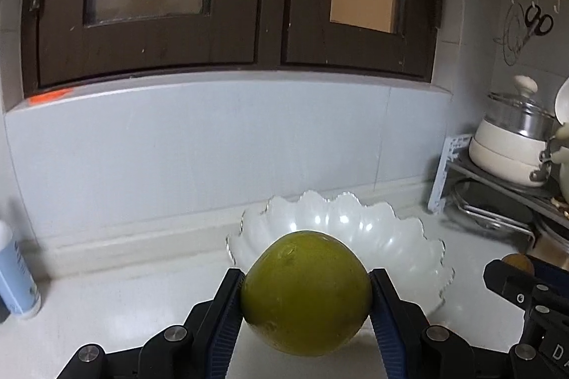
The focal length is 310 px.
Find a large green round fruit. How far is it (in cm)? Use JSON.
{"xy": [305, 292], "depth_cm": 8.9}
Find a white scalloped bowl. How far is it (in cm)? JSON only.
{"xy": [414, 237], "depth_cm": 43.1}
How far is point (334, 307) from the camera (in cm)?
8.9
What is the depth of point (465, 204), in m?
0.497
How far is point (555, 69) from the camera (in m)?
0.397
